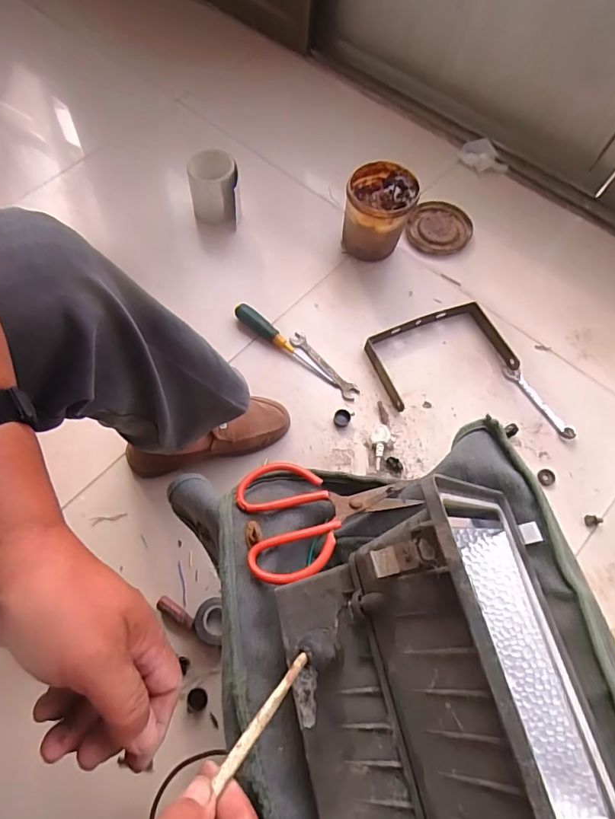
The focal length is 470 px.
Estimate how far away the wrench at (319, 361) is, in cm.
83.2
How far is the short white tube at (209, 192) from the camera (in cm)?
94.6
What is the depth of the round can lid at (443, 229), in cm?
93.9
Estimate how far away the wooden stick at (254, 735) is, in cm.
27.4
